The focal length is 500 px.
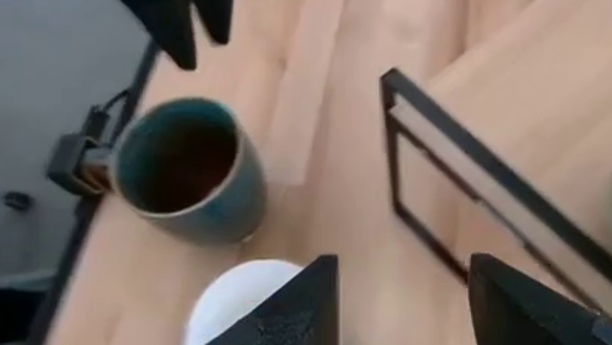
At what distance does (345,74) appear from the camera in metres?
0.519

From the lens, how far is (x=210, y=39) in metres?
0.333

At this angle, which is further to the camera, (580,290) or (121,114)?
(121,114)

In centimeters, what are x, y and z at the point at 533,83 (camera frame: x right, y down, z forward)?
(14.0, -5.5, 29.5)

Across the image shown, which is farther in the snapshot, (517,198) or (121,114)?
(121,114)

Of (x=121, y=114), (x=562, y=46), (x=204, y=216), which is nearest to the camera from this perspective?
(x=562, y=46)

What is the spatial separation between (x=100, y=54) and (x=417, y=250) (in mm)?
1680

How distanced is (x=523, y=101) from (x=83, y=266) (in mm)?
402

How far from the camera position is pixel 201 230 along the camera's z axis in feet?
1.234

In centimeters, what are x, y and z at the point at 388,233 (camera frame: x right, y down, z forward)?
(7.3, 5.3, 42.9)

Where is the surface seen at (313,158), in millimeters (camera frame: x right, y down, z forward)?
(9, -13, 480)

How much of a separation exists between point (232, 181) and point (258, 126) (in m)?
0.161

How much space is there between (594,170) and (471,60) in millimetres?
103

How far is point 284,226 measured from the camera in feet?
1.488

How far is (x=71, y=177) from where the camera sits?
0.469 meters

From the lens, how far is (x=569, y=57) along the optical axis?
298mm

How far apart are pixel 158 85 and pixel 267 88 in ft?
0.407

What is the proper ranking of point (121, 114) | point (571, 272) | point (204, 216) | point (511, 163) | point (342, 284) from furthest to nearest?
point (121, 114)
point (342, 284)
point (204, 216)
point (511, 163)
point (571, 272)

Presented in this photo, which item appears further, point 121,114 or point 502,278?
point 121,114

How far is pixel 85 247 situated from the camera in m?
0.485

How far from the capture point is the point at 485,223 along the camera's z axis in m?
0.414

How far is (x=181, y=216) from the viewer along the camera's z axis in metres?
0.348

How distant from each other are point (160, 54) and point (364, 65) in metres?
0.234
